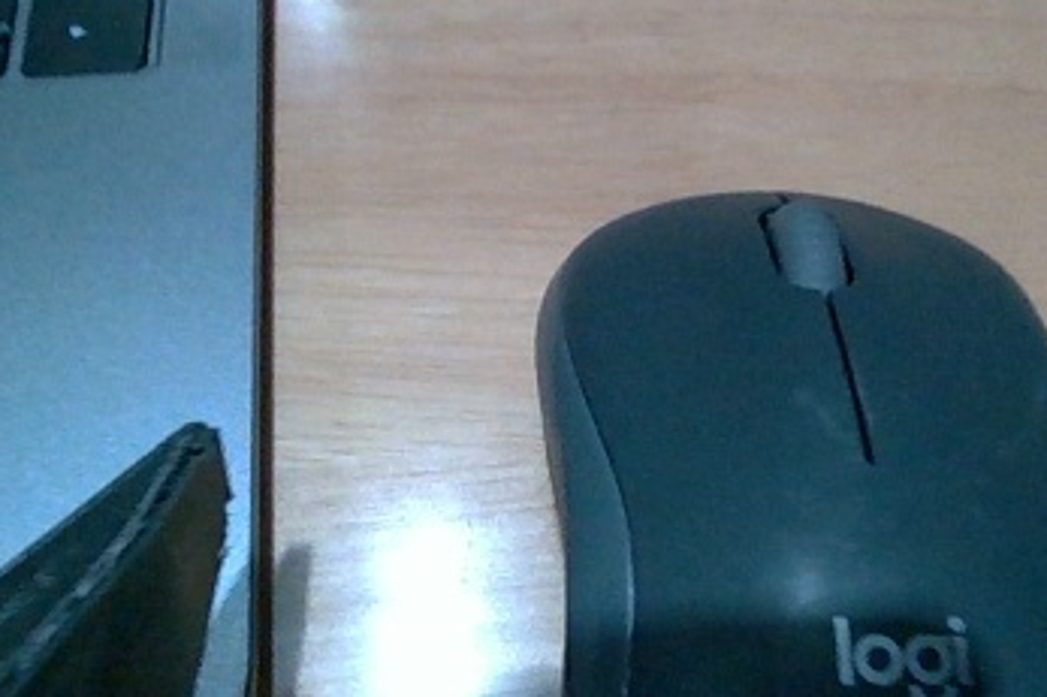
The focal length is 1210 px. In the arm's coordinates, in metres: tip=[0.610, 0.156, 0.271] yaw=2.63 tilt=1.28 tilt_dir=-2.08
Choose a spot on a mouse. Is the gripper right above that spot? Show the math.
Mouse: pixel (858, 680)
Going straight down, the gripper lands at: (683, 518)
Offset right in the image ≈ 0.013 m
Offset up in the image ≈ -0.015 m
Image right, in the arm's axes = (cos(yaw), sin(yaw)) = (cos(2.63), sin(2.63)) = (-0.872, 0.490)
Image up, in the arm's axes = (-sin(yaw), cos(yaw)) = (-0.490, -0.872)
Move = offset right × image right + offset up × image up = 0.013 × (-0.872, 0.490) + (-0.015) × (-0.490, -0.872) = (-0.004, 0.019) m
Goal = tip + move = (0.610, 0.156) + (-0.004, 0.019) = (0.606, 0.175) m
Length of the move = √((-0.004)² + 0.019²) = 0.019 m
Lined up (within 0.02 m)? 0.019 < 0.02, so yes
